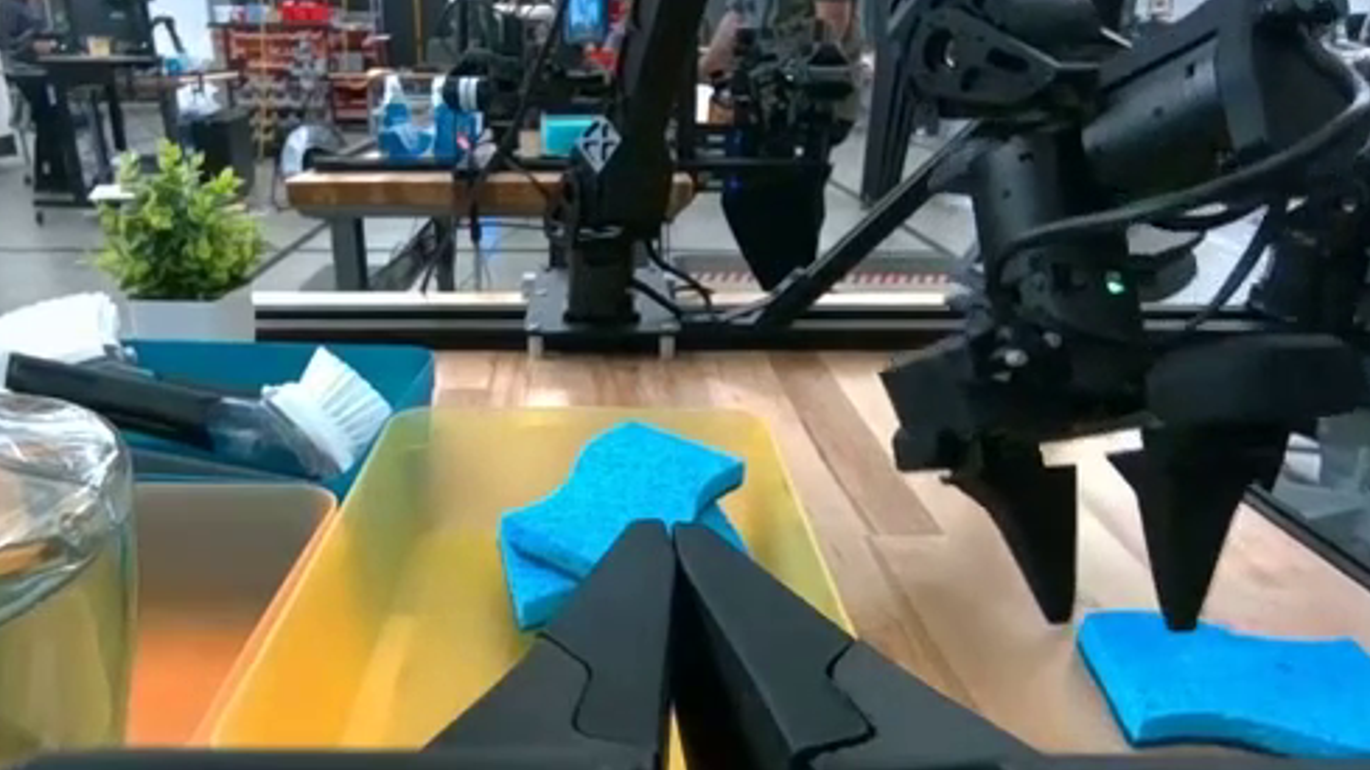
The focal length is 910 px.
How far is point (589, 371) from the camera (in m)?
0.745
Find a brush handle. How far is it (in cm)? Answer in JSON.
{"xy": [158, 407], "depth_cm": 50.1}
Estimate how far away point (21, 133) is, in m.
4.058
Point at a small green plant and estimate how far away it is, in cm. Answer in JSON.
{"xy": [183, 250], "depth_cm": 69.9}
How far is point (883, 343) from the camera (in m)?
0.825
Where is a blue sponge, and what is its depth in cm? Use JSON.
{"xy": [1292, 698], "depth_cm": 34.9}
